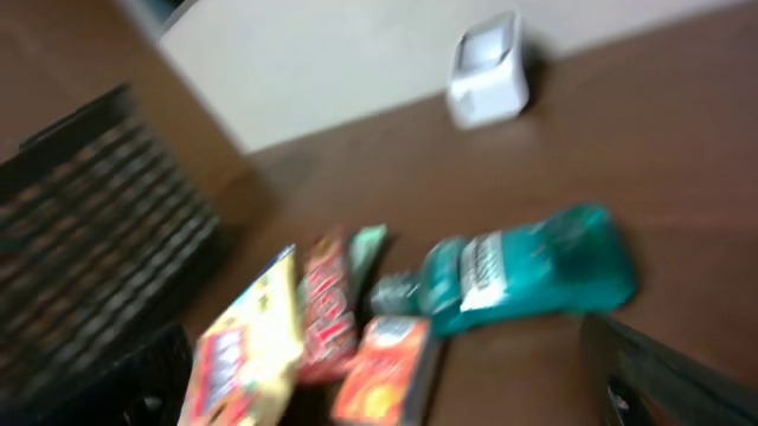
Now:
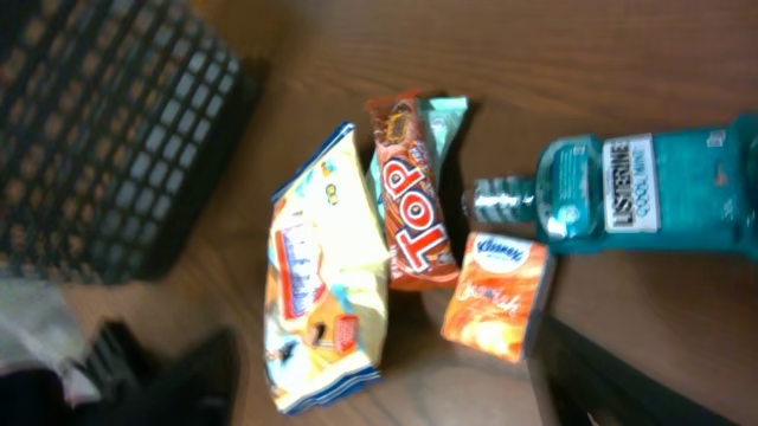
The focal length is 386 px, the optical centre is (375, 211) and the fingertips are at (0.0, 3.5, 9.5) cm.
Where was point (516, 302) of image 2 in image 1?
[398, 368]
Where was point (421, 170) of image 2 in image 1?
[337, 275]
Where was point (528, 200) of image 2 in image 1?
[416, 286]
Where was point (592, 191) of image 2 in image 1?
[458, 268]
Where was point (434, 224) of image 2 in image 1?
[342, 314]
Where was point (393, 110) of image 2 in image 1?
[326, 234]
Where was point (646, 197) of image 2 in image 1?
[495, 266]
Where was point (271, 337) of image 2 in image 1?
out of view
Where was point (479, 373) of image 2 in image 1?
out of view
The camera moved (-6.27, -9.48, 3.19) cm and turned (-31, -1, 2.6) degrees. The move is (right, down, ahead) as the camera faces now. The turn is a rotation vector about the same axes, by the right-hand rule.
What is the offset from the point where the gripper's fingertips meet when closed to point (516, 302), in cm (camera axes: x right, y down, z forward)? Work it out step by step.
In image 1: (398, 368)
Lens distortion: small
Corrected for the turn = (398, 368) rotated by (31, 1, -2.6) degrees = (405, 150)
Parallax in y = 150 - 302 = -152 px
Pixels from centre = 150 - 211 = -61 px
Depth = (focal length * move down - pixels from centre * move ahead) / parallax = (386 * (-9.48) - (-61) * 3.19) / (-152) = (-3659.28 - (-194.59)) / (-152) = -3464.69 / (-152) = 22.8 cm
Right of the camera = (x - centre x) * depth / focal length = (516 - 375) * 22.8 / 386 = 8.3 cm
Down from the camera = (y - centre y) * depth / focal length = (302 - 211) * 22.8 / 386 = 5.4 cm
From the fingertips = (right, down, depth) - fingertips = (8.3, 5.4, 22.8) - (0.0, 3.5, 9.5) = (8.3, 1.9, 13.3) cm
Would the fingertips close on that exact spot? no
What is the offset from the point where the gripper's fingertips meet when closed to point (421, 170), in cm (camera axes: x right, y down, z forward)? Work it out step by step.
In image 1: (337, 275)
Lens distortion: small
Corrected for the turn = (337, 275) rotated by (31, 1, -2.6) degrees = (340, 60)
Parallax in y = 60 - 170 = -110 px
Pixels from centre = 60 - 211 = -151 px
Depth = (focal length * move down - pixels from centre * move ahead) / parallax = (386 * (-9.48) - (-151) * 3.19) / (-110) = (-3659.28 - (-481.69)) / (-110) = -3177.59 / (-110) = 28.9 cm
Right of the camera = (x - centre x) * depth / focal length = (421 - 375) * 28.9 / 386 = 3.4 cm
Down from the camera = (y - centre y) * depth / focal length = (170 - 211) * 28.9 / 386 = -3.1 cm
From the fingertips = (right, down, depth) - fingertips = (3.4, -3.1, 28.9) - (0.0, 3.5, 9.5) = (3.4, -6.6, 19.4) cm
Would the fingertips close on that exact spot? no
